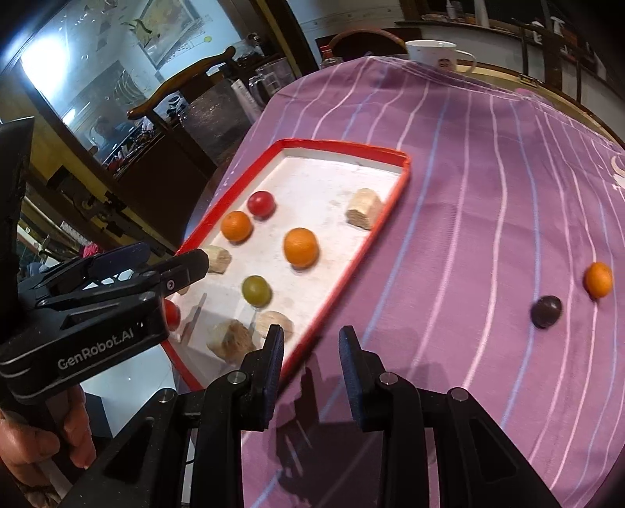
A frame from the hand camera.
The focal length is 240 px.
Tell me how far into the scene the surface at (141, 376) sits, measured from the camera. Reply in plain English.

The z-distance from the camera to the surface at (141, 376) is 48.9 inches.

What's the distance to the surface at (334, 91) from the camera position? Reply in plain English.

From the viewpoint of this photo, the surface at (334, 91) is 13.3 inches away.

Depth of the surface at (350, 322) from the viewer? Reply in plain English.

The picture puts the surface at (350, 322) at a depth of 7.1 inches.

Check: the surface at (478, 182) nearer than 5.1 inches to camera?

No

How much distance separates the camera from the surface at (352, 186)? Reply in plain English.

Seen from the camera, the surface at (352, 186) lies at a depth of 9.8 inches.

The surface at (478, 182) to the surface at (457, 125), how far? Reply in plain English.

The surface at (478, 182) and the surface at (457, 125) sit about 5.1 inches from each other.

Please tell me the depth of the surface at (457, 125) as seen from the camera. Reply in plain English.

The surface at (457, 125) appears at a camera distance of 9.7 inches.

